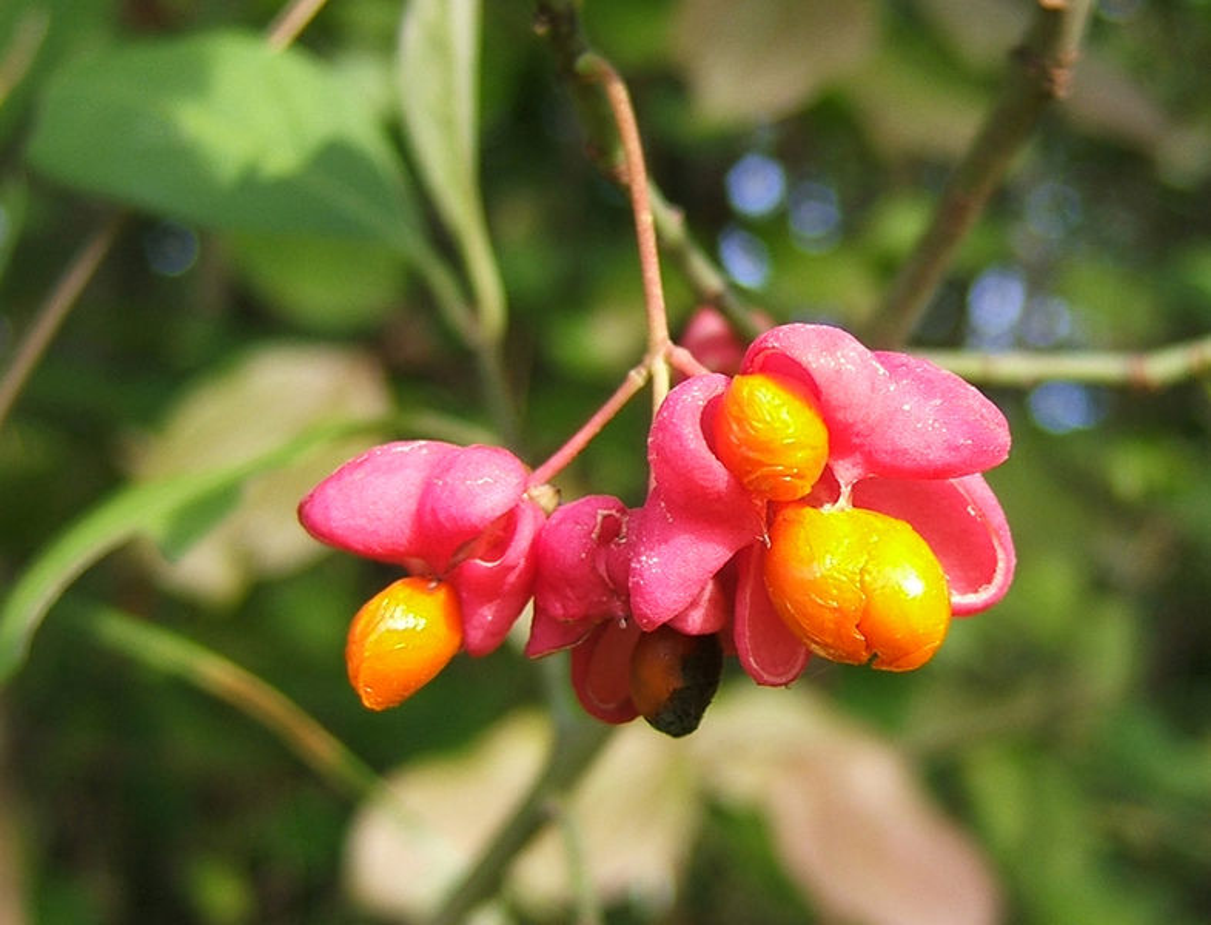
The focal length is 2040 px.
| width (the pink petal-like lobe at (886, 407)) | 0.5 cm |
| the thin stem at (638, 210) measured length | 1.4 cm |
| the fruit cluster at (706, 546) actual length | 2.5 cm |
